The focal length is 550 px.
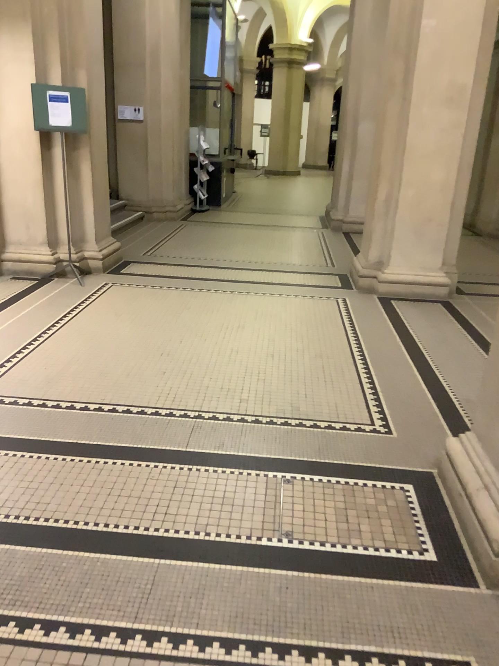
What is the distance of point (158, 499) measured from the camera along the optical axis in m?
2.32

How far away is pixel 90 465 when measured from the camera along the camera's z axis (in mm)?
2527

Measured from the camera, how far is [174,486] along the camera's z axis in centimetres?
242

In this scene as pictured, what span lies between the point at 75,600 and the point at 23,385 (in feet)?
5.77

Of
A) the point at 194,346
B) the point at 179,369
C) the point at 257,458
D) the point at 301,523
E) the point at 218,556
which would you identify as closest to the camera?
the point at 218,556

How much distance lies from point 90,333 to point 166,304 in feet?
2.92

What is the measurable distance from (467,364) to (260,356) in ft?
4.84

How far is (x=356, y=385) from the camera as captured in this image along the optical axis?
3.48 m

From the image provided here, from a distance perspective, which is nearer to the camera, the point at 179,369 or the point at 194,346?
the point at 179,369

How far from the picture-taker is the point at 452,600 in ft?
6.10

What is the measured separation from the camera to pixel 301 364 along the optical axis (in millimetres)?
3750

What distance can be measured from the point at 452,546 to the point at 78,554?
1.41 metres

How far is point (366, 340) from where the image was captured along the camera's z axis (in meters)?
4.21

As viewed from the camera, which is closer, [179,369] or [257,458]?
[257,458]

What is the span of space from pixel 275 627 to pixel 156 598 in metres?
0.40

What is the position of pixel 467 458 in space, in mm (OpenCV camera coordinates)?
(943, 568, 2367)

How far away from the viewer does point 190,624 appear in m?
1.77

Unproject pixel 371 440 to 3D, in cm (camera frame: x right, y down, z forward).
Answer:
(65, 60, 288)

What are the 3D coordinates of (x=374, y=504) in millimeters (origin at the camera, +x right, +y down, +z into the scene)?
(537, 764, 2352)

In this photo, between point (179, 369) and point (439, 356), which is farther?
point (439, 356)

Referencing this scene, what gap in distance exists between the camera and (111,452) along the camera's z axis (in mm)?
2637

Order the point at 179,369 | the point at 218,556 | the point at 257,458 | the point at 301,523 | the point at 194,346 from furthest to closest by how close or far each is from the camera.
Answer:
the point at 194,346 > the point at 179,369 > the point at 257,458 > the point at 301,523 > the point at 218,556

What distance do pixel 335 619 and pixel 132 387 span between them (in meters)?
1.88
